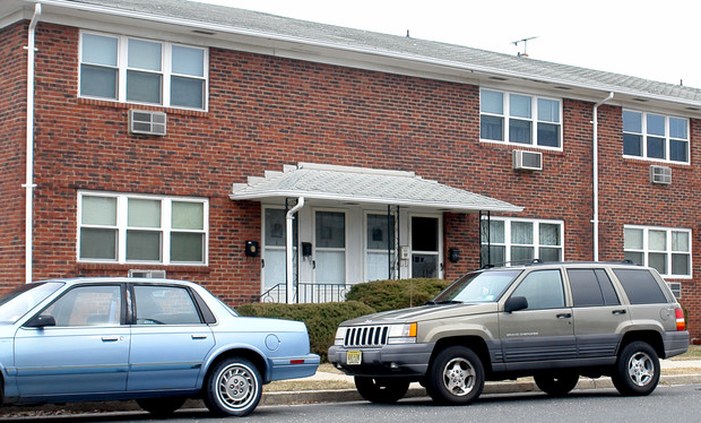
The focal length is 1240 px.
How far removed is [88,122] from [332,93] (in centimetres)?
489

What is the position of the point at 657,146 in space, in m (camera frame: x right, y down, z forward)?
(7.31, -1.54, 29.01)

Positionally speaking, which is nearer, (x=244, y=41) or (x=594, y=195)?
(x=244, y=41)

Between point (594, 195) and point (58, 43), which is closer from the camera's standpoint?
point (58, 43)

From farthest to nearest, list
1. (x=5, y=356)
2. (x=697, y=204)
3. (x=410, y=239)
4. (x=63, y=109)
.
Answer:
(x=697, y=204)
(x=410, y=239)
(x=63, y=109)
(x=5, y=356)

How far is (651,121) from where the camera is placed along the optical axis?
29.0 m

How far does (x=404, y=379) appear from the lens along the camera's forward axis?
1496 cm

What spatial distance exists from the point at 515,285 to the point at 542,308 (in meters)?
0.46

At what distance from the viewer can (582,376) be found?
16.3 m

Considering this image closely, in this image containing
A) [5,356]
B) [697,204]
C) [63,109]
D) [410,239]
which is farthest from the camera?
[697,204]

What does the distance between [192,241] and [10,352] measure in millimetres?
9438

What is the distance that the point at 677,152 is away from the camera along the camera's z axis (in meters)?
29.5

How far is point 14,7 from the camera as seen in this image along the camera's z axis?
66.3ft

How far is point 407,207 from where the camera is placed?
2404 centimetres

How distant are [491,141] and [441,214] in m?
2.17

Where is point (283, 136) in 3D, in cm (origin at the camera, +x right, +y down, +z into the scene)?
(-122, -138, 2274)

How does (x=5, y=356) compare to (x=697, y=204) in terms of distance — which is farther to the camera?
(x=697, y=204)

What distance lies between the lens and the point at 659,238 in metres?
28.8

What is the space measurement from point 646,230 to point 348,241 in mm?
8436

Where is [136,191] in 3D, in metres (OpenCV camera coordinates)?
(-3.59, -0.34, 21.10)

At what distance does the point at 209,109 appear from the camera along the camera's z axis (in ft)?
71.9

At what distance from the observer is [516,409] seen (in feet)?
46.7

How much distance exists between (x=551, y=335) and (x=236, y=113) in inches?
345
